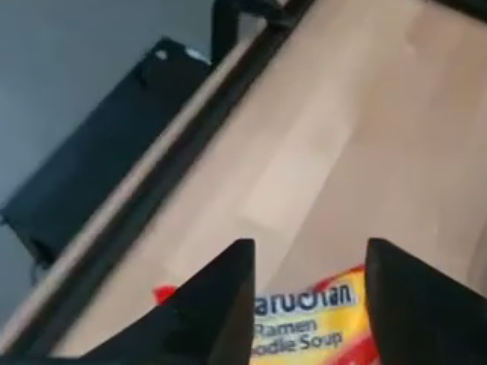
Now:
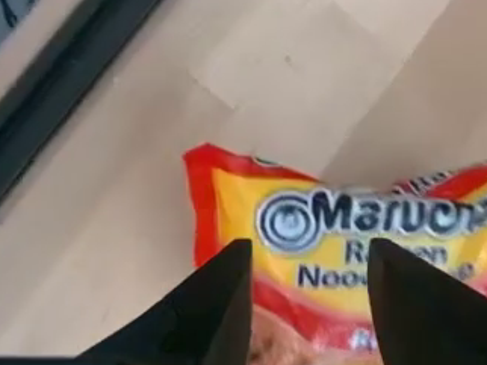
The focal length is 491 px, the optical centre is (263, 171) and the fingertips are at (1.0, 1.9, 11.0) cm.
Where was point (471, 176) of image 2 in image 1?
[326, 279]
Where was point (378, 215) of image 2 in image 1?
[267, 305]
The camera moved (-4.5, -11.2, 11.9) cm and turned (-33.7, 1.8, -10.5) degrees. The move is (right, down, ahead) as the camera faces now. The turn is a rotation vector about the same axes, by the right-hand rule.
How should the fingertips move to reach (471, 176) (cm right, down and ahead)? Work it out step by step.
In image 1: (326, 279)
Lens distortion: small
With the camera's turn undone = (326, 279) rotated by (33.7, -1.8, 10.5) degrees = (319, -9)
Disparity in y = -9 - 176 = -185 px
Pixels from centre = -9 - 171 = -180 px
Depth = (focal length * move down - pixels from centre * move ahead) / disparity = (491 * (-11.2) - (-180) * 11.9) / (-185) = (-5499.2 - (-2142)) / (-185) = -3357.2 / (-185) = 18.1 cm
Right of the camera = (x - centre x) * depth / focal length = (471 - 263) * 18.1 / 491 = 7.7 cm
Down from the camera = (y - centre y) * depth / focal length = (176 - 171) * 18.1 / 491 = 0.2 cm
From the fingertips = (right, down, depth) - fingertips = (7.7, 0.2, 18.1) - (1.0, 1.9, 11.0) = (6.7, -1.7, 7.1) cm
Between the fingers? no
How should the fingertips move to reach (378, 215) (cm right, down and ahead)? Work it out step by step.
In image 1: (267, 305)
Lens distortion: small
With the camera's turn undone = (267, 305) rotated by (33.7, -1.8, 10.5) degrees = (254, 6)
Disparity in y = 6 - 215 = -209 px
Pixels from centre = 6 - 171 = -165 px
Depth = (focal length * move down - pixels from centre * move ahead) / disparity = (491 * (-11.2) - (-165) * 11.9) / (-209) = (-5499.2 - (-1963.5)) / (-209) = -3535.7 / (-209) = 16.9 cm
Right of the camera = (x - centre x) * depth / focal length = (378 - 263) * 16.9 / 491 = 4.0 cm
Down from the camera = (y - centre y) * depth / focal length = (215 - 171) * 16.9 / 491 = 1.5 cm
From the fingertips = (right, down, depth) - fingertips = (4.0, 1.5, 16.9) - (1.0, 1.9, 11.0) = (3.0, -0.4, 5.9) cm
Between the fingers? no
